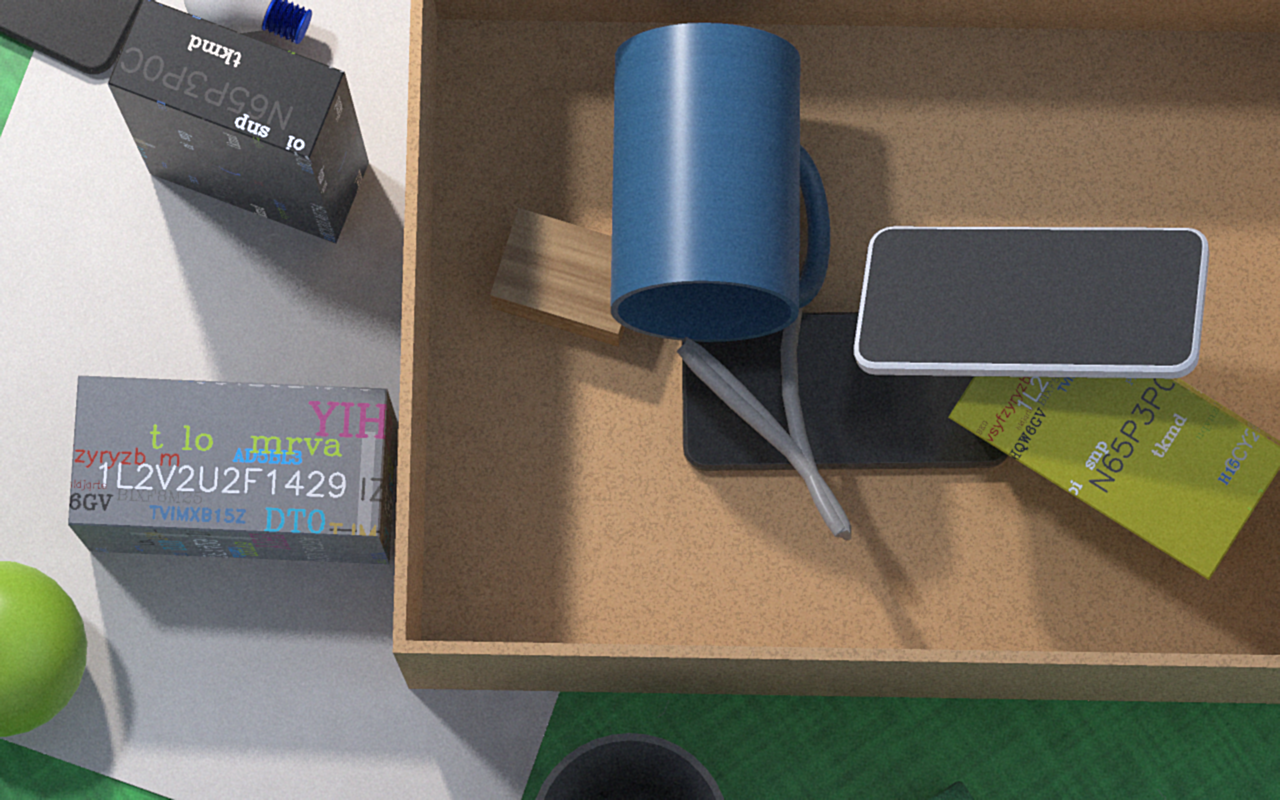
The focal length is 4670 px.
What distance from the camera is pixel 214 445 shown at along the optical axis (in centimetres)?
194.3

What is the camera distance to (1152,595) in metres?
2.00

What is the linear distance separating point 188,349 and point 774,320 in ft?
0.85

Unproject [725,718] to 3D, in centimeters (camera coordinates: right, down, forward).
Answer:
(3.7, 13.6, 199.9)

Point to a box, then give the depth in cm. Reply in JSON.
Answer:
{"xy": [240, 119], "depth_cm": 188.2}

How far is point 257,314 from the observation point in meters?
2.03

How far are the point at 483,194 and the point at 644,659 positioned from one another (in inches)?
9.98

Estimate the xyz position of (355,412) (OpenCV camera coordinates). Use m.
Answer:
(-0.118, 0.005, 1.945)

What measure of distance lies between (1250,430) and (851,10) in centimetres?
26.3

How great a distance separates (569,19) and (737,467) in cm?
21.3

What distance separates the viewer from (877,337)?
192.3cm

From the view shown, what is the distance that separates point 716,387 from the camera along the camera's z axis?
1971 mm

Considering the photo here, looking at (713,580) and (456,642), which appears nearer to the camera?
(456,642)

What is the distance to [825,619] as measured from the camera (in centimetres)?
200.1

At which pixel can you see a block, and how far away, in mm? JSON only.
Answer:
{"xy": [557, 277], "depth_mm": 1999}

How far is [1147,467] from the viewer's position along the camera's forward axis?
1923 mm

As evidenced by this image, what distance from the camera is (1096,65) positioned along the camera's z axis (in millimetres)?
2045
